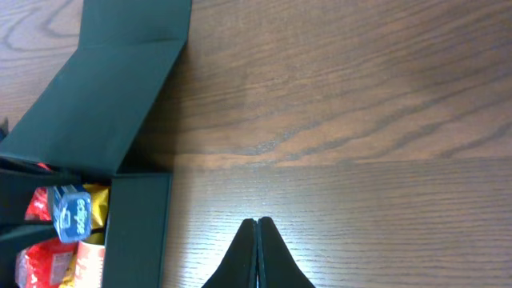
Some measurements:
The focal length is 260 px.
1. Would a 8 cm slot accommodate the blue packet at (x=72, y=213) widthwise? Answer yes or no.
Yes.
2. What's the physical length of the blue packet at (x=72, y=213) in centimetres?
4.6
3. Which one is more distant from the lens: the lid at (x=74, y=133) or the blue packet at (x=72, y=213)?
lid
